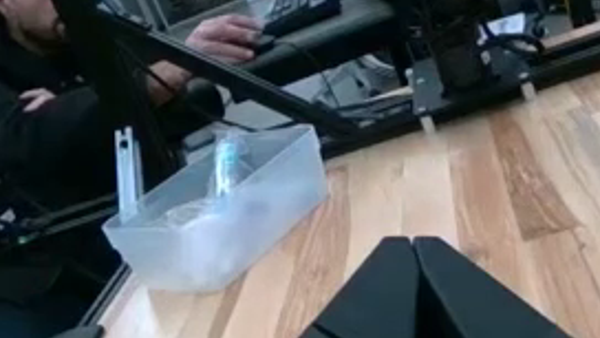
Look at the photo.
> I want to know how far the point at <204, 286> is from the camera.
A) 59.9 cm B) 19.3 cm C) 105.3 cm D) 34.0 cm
A
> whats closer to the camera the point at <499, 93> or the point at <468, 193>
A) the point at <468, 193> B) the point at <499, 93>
A
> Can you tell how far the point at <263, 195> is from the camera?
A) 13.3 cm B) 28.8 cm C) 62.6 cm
C
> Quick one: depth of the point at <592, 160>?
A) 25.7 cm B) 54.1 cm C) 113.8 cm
B
